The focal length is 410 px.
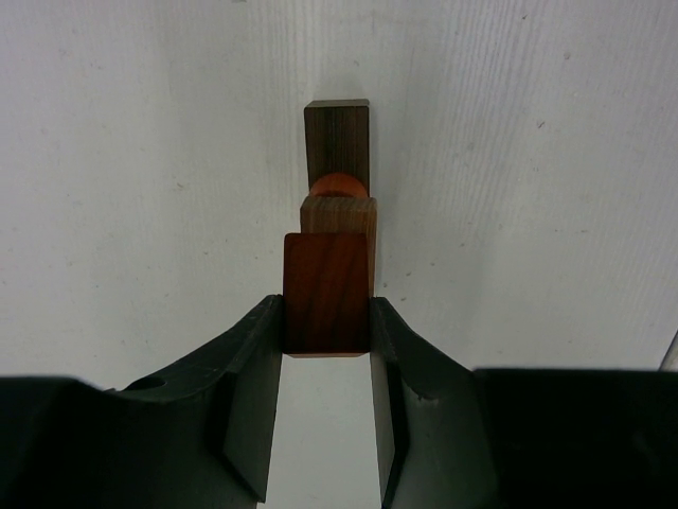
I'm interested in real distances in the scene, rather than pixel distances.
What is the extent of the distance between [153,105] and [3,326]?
201 millimetres

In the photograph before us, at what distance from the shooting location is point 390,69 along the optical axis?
0.211 m

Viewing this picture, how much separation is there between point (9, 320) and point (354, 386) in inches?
9.81

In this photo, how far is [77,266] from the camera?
268 millimetres

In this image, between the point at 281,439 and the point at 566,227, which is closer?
the point at 566,227

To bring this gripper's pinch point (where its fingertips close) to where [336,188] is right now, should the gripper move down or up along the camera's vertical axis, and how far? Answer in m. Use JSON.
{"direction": "up", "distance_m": 0.055}

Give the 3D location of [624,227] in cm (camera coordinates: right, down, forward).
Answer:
(16.3, -1.8, 23.9)

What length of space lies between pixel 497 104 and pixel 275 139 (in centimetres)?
11.9

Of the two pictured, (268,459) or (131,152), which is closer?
(268,459)

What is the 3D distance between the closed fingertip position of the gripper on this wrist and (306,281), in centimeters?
1.7

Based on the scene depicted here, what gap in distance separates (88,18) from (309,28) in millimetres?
115

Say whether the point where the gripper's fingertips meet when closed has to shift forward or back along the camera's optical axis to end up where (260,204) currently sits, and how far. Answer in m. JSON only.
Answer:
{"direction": "forward", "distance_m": 0.095}

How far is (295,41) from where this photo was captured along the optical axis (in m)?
0.210

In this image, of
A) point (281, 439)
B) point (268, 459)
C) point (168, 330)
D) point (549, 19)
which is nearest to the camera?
point (268, 459)

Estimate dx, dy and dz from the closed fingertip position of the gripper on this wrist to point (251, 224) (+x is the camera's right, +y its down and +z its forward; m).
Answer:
(-0.049, -0.045, 0.100)

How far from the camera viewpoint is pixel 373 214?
0.165 meters

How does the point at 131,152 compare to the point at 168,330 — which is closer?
the point at 131,152

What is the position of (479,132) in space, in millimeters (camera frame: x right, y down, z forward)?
(72, -67, 220)

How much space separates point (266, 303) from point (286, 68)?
0.454ft

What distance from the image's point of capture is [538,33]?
200mm

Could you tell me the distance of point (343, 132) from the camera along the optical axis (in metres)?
0.193

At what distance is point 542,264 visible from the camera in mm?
251

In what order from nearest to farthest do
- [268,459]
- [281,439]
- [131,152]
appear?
1. [268,459]
2. [131,152]
3. [281,439]

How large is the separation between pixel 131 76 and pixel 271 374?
0.190m

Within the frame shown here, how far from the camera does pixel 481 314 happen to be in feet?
0.879

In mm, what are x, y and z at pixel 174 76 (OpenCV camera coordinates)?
(-92, -97, 220)

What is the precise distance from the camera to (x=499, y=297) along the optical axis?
262 millimetres
